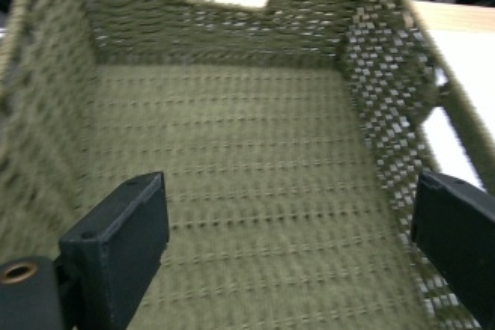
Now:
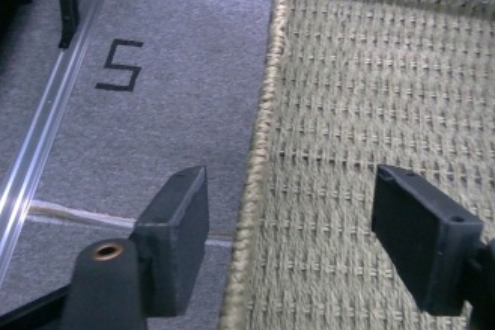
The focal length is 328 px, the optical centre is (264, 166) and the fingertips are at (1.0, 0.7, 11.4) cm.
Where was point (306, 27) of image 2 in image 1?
[122, 97]
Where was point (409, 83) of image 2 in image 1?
[227, 136]
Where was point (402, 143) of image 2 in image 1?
[221, 196]
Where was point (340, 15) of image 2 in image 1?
[157, 80]
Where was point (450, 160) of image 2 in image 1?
[268, 203]
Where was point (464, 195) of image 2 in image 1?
[282, 235]
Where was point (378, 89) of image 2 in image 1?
[196, 147]
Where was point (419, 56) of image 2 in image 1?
[234, 109]
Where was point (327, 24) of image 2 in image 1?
[144, 91]
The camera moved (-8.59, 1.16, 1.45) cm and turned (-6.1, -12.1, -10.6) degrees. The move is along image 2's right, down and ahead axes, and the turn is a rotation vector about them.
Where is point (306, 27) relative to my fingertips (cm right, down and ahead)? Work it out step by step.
In image 1: (122, 97)
Lens distortion: small
Corrected for the turn = (122, 97) rotated by (6.1, 12.1, 10.6) degrees = (212, 47)
Shift in x = 212 - 306 = -94 px
Pixels from centre = 212 - 264 = -52 px
Depth = (focal length * move right - pixels from centre * move ahead) / shift = (328 * (-8.59) - (-52) * 1.45) / (-94) = (-2817.52 - (-75.4)) / (-94) = -2742.12 / (-94) = 29.2 cm
Right of the camera = (x - centre x) * depth / focal length = (306 - 264) * 29.2 / 328 = 3.7 cm
Down from the camera = (y - centre y) * depth / focal length = (27 - 166) * 29.2 / 328 = -12.4 cm
Offset = (right, down, depth) - fingertips = (3.7, -12.4, 29.2) - (1.0, 0.7, 11.4) = (2.7, -13.1, 17.8) cm
Is that point where the fingertips would close? no
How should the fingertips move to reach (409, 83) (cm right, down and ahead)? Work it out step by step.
In image 1: (227, 136)
Lens distortion: small
Corrected for the turn = (227, 136) rotated by (6.1, 12.1, 10.6) degrees = (306, 100)
Shift in x = 306 - 409 = -103 px
Pixels from centre = 306 - 264 = 42 px
Depth = (focal length * move right - pixels from centre * move ahead) / shift = (328 * (-8.59) - 42 * 1.45) / (-103) = (-2817.52 - 60.9) / (-103) = -2878.42 / (-103) = 27.9 cm
Right of the camera = (x - centre x) * depth / focal length = (409 - 264) * 27.9 / 328 = 12.3 cm
Down from the camera = (y - centre y) * depth / focal length = (83 - 166) * 27.9 / 328 = -7.1 cm
Offset = (right, down, depth) - fingertips = (12.3, -7.1, 27.9) - (1.0, 0.7, 11.4) = (11.3, -7.8, 16.5) cm
Is that point where the fingertips would close? no
